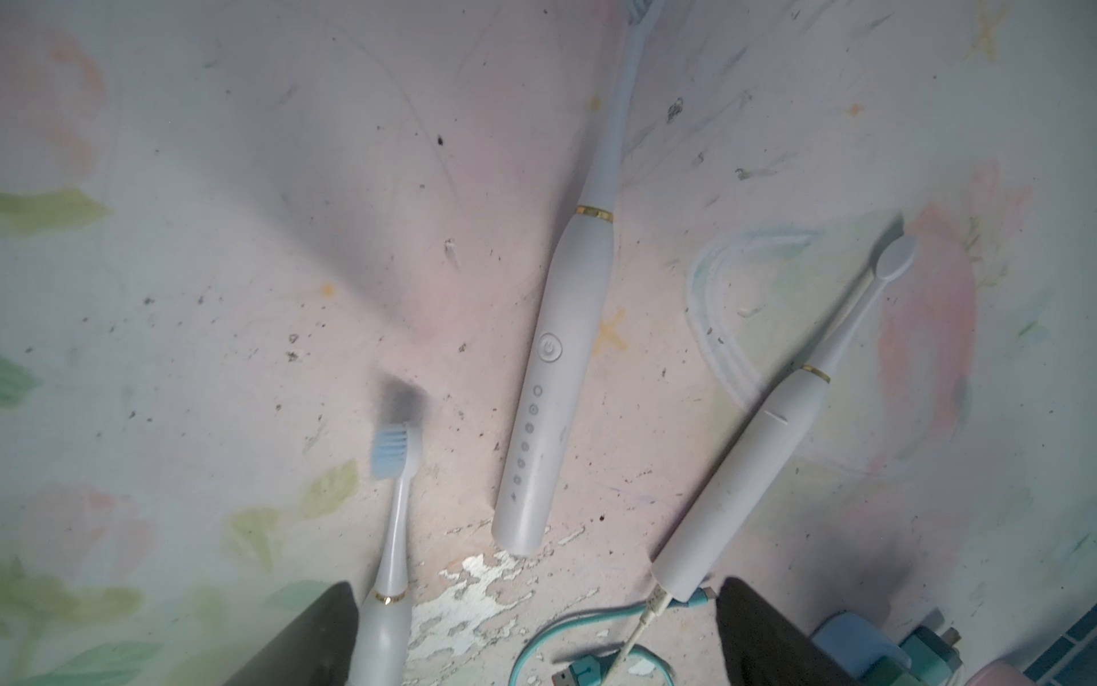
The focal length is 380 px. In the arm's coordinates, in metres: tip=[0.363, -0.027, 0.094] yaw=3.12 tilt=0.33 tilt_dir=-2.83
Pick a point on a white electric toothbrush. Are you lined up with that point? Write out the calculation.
White electric toothbrush: at (779, 427)
Going straight down, the gripper lands at: (478, 420)
Error right in the image ≈ 0.151 m
Error up in the image ≈ -0.017 m
Image right, in the arm's axes = (cos(yaw), sin(yaw)) = (cos(3.12), sin(3.12)) = (-1.000, 0.022)
Image up, in the arm's axes = (-sin(yaw), cos(yaw)) = (-0.022, -1.000)
Move = error right · image right + error up · image up = 0.151 · (-1.000, 0.022) + (-0.017) · (-0.022, -1.000) = (-0.151, 0.020) m
Target = tip + move = (0.363, -0.027) + (-0.151, 0.020) = (0.212, -0.007) m
Distance to move = √((-0.151)² + 0.020²) = 0.152 m
Lined up (within 0.02 m)? 0.152 ≥ 0.02, so no
